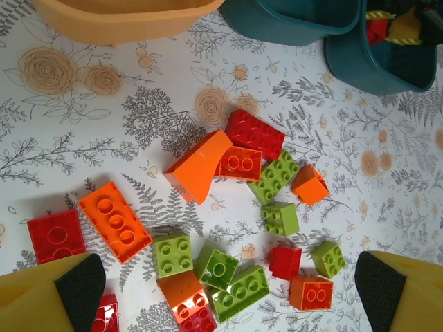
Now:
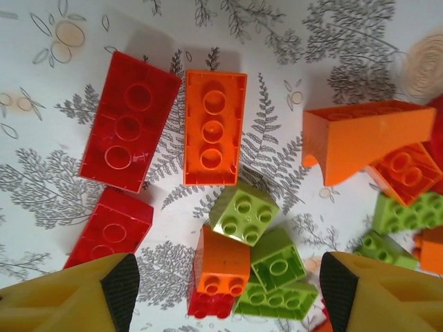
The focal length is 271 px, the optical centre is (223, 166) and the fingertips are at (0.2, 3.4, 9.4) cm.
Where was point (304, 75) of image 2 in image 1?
[148, 156]
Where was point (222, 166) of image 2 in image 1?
[137, 236]
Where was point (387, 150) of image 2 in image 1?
[216, 162]
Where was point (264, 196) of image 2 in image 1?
[176, 235]
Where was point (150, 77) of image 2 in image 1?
[58, 220]
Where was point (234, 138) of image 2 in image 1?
[133, 216]
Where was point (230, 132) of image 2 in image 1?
[127, 215]
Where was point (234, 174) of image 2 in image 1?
[147, 236]
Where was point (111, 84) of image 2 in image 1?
[36, 239]
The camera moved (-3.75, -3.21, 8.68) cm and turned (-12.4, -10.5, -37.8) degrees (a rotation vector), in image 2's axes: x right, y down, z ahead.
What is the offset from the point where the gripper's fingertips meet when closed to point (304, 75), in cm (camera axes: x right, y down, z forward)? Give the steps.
In image 1: (148, 156)
Lens distortion: small
Corrected for the turn = (148, 156) rotated by (12.4, 10.5, 37.8) degrees = (235, 72)
Disparity in x = 235 - 304 = -69 px
Pixels from centre = 235 - 223 = 12 px
Depth = (focal length · move right - pixels from centre · move ahead) / disparity = (271 · (-3.75) - 12 · 8.68) / (-69) = (-1016.25 - 104.16) / (-69) = -1120.41 / (-69) = 16.2 cm
Right of the camera = (x - centre x) · depth / focal length = (304 - 223) · 16.2 / 271 = 4.8 cm
Down from the camera = (y - centre y) · depth / focal length = (75 - 166) · 16.2 / 271 = -5.4 cm
Offset = (right, down, depth) - fingertips = (4.8, -5.4, 16.2) - (0.2, 3.4, 9.4) = (4.6, -8.8, 6.8) cm
Is that point where the fingertips would close? no
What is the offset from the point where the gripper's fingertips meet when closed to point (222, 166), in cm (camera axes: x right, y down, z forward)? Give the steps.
In image 1: (137, 236)
Lens distortion: small
Corrected for the turn = (137, 236) rotated by (12.4, 10.5, 37.8) degrees = (182, 130)
Disparity in x = 182 - 222 = -40 px
Pixels from centre = 182 - 223 = -41 px
Depth = (focal length · move right - pixels from centre · move ahead) / disparity = (271 · (-3.75) - (-41) · 8.68) / (-40) = (-1016.25 - (-355.88)) / (-40) = -660.37 / (-40) = 16.5 cm
Right of the camera = (x - centre x) · depth / focal length = (222 - 223) · 16.5 / 271 = -0.1 cm
Down from the camera = (y - centre y) · depth / focal length = (166 - 166) · 16.5 / 271 = 0.0 cm
Offset = (right, down, depth) - fingertips = (-0.1, 0.0, 16.5) - (0.2, 3.4, 9.4) = (-0.3, -3.4, 7.1) cm
Is that point where the fingertips would close? no
